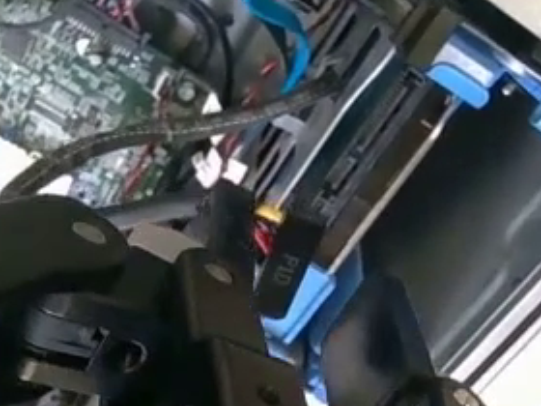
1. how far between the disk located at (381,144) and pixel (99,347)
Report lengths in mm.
120 millimetres
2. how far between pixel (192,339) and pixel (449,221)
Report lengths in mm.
195 millimetres
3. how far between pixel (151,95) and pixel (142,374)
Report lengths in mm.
246 millimetres
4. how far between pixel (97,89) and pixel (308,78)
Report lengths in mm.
136 millimetres
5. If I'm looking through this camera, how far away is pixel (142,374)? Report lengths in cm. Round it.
11 centimetres
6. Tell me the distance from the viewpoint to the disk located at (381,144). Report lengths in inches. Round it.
8 inches
